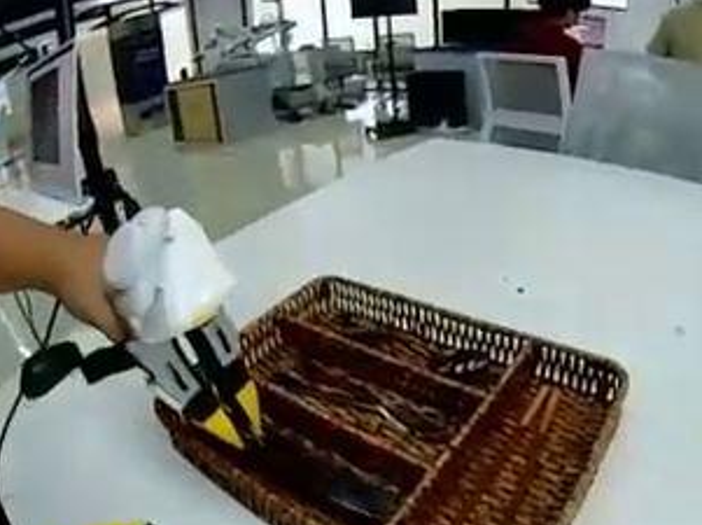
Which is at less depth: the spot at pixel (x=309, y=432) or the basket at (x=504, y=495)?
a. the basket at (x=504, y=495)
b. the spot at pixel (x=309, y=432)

a.

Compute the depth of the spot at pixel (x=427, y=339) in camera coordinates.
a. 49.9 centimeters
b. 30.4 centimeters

a.

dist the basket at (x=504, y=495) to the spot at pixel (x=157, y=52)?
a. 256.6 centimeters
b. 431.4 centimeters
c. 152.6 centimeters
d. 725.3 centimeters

d.

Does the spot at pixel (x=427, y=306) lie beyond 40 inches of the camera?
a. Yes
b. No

b.

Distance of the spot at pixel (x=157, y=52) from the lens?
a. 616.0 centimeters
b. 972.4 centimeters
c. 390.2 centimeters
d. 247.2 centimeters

a.

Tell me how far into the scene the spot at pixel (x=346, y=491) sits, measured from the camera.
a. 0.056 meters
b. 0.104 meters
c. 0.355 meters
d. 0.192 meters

c.

